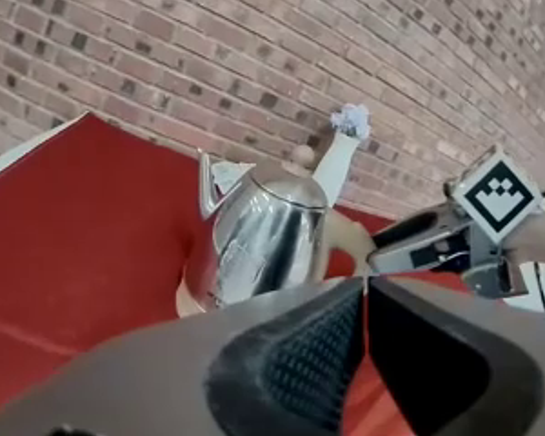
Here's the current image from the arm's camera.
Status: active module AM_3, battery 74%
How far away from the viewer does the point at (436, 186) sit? around 98.8 centimetres
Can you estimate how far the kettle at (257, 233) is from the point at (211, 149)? around 56.4 centimetres
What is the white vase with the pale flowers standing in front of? The vase is standing in front of a brick wall.
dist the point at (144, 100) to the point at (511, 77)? around 140.0 centimetres
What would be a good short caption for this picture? Robot gripper near a shiny kettle
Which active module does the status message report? The status message reports AM_3 as the active module.
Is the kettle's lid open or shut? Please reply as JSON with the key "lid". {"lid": "shut"}
